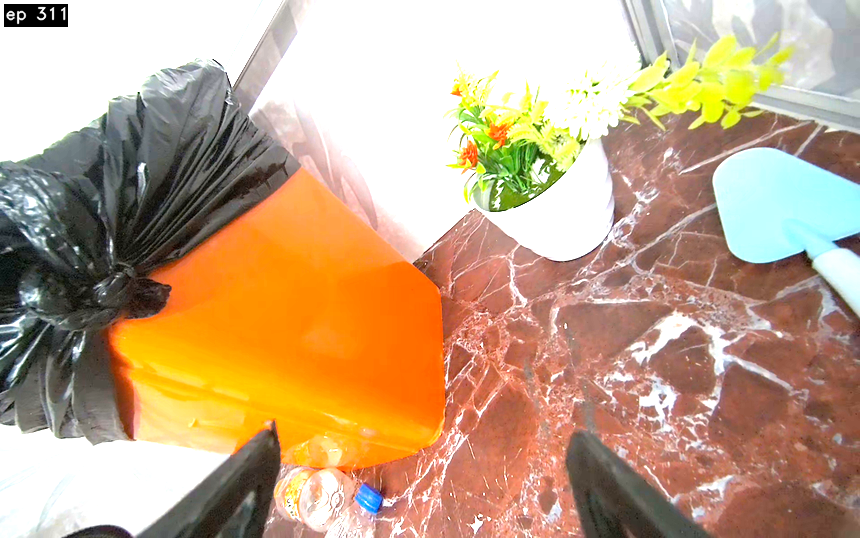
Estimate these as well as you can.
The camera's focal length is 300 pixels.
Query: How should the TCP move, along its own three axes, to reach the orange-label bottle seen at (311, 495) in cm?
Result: 13.1 cm left; 31.8 cm down; 16.0 cm forward.
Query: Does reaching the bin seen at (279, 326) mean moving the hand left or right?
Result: Left.
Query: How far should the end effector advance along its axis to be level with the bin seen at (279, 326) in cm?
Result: 14.0 cm.
